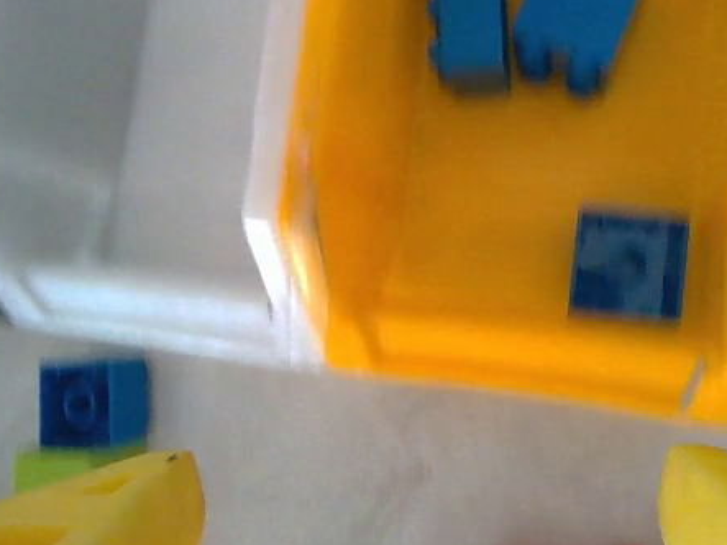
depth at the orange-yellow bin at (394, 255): 223 mm
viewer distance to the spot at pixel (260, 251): 170 mm
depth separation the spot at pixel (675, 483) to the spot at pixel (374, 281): 119 mm
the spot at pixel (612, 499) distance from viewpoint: 205 mm
